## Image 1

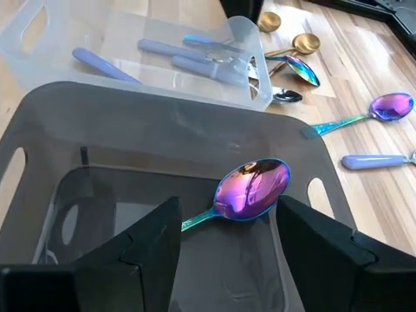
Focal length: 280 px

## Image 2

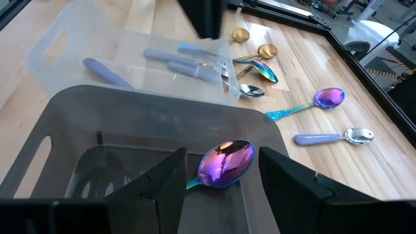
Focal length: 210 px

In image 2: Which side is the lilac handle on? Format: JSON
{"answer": "right"}
